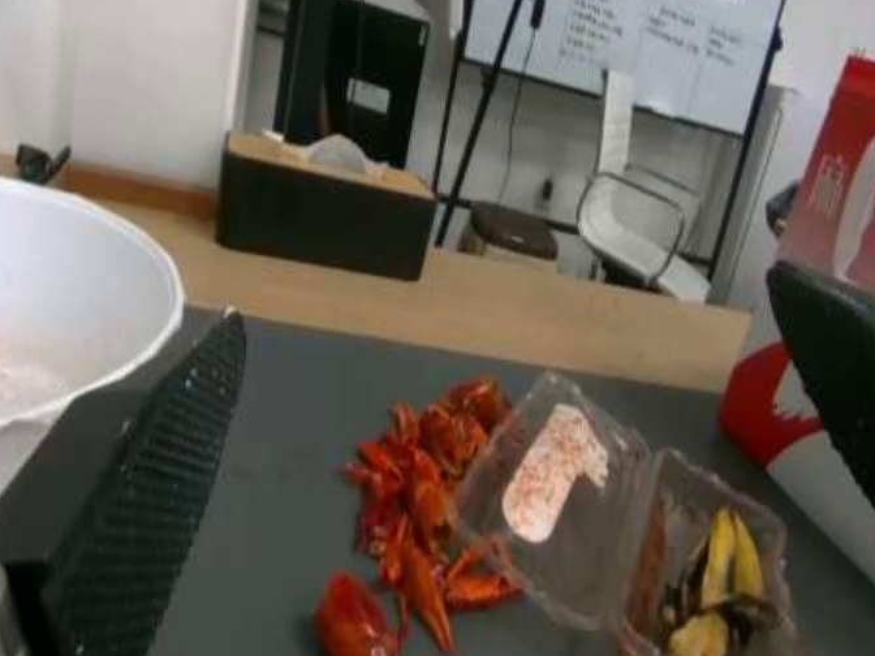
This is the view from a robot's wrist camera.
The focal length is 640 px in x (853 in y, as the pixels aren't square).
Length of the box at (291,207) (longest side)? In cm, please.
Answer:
22.5 centimeters.
